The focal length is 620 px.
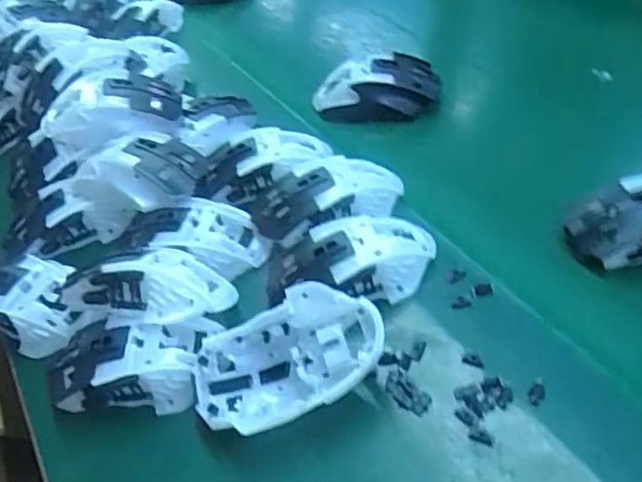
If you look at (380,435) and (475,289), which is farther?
(475,289)

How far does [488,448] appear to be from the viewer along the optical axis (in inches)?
13.02

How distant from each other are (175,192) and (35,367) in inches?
6.22

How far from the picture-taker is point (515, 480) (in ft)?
1.04

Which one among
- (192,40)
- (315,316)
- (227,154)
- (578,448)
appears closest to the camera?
(578,448)

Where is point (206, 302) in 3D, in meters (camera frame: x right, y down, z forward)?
(-0.073, 0.039, 0.395)

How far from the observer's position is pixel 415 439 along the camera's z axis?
1.123 feet

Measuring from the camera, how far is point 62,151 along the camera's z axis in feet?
1.74

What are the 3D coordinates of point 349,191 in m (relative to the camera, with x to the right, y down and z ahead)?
(0.021, -0.036, 0.447)

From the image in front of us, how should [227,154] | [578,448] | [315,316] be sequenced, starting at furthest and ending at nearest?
1. [227,154]
2. [315,316]
3. [578,448]

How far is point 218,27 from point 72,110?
1.056 ft

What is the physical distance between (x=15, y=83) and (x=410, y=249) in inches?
17.72

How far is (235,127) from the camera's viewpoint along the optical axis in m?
0.55

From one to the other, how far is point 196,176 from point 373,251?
15.9 centimetres

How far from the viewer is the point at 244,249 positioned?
1.470ft

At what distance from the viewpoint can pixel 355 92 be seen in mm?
563

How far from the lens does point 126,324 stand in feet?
1.29

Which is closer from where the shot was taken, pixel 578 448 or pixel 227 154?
pixel 578 448

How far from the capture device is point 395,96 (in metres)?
0.55

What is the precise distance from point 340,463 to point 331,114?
338 millimetres

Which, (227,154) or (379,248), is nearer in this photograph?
(379,248)

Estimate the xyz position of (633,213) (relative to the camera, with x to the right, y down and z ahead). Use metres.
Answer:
(0.203, -0.018, 0.403)

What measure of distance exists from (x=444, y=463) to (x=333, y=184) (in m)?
0.21
